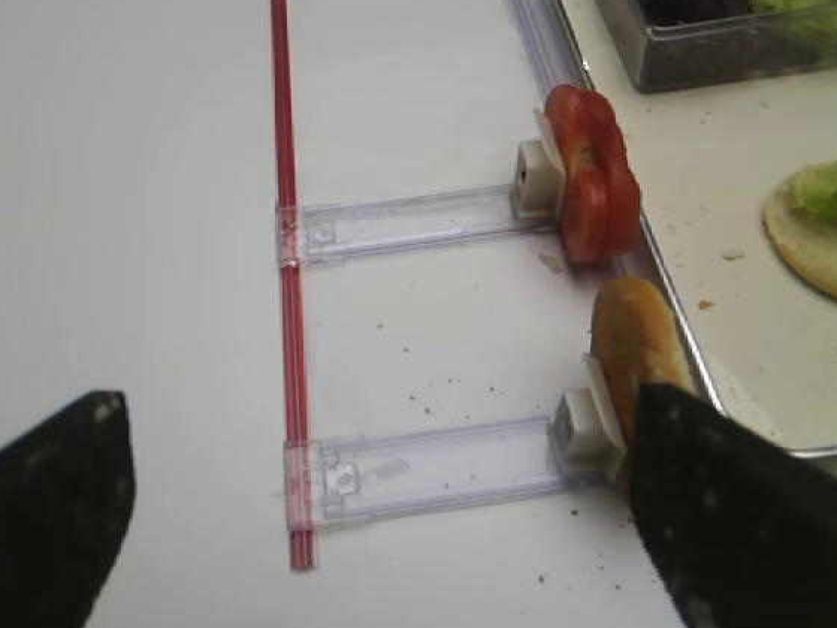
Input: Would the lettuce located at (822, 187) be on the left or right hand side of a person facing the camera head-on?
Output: left
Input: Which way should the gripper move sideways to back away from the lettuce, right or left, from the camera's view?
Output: left
